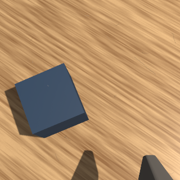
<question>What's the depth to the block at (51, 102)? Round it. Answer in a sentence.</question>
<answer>From the viewpoint of this photo, the block at (51, 102) is 17 centimeters away.</answer>
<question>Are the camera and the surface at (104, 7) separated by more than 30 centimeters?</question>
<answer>No.</answer>
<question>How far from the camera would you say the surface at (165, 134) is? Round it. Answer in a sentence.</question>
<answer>The camera is separated from the surface at (165, 134) by 19 centimeters.</answer>
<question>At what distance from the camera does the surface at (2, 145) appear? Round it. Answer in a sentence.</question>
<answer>The z-distance from the camera to the surface at (2, 145) is 20 centimeters.</answer>
